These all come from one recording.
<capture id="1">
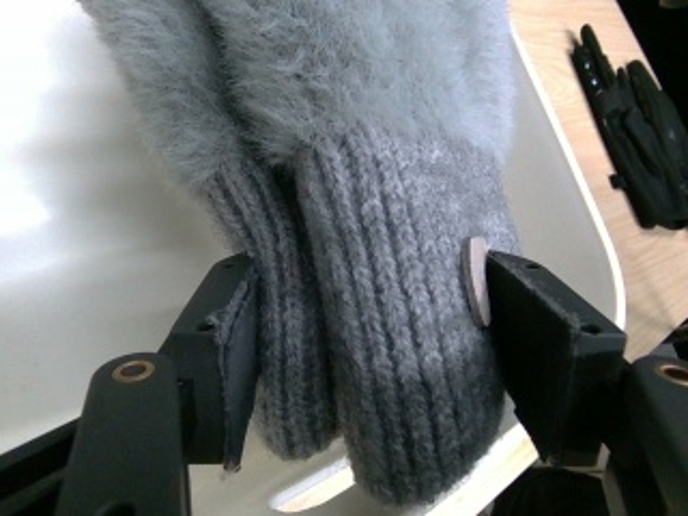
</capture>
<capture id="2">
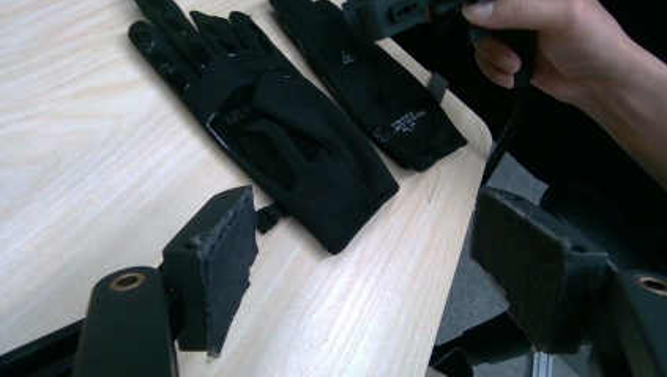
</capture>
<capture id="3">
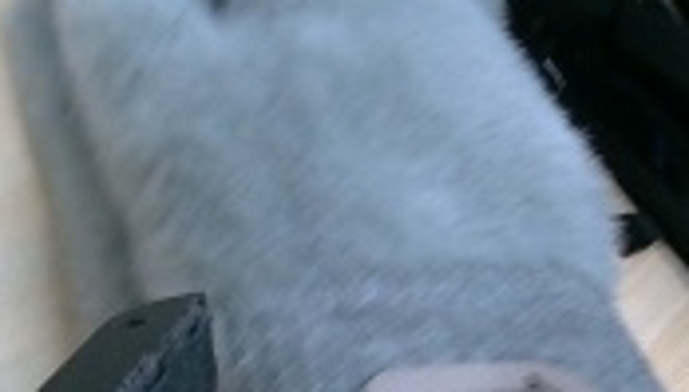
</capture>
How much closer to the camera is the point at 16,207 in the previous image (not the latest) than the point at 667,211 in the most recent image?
110 millimetres
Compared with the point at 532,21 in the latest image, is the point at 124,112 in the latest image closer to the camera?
yes
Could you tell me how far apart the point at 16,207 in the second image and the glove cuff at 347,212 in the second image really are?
163 millimetres
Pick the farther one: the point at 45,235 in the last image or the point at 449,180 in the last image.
the point at 45,235 in the last image
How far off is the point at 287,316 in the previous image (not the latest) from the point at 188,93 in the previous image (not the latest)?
142 millimetres
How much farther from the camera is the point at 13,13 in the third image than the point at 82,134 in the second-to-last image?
39 millimetres
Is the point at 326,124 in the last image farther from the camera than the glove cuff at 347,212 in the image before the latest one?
no
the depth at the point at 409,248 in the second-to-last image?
241 millimetres
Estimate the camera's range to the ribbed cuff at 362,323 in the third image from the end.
81 millimetres
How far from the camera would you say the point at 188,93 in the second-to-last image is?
204 millimetres
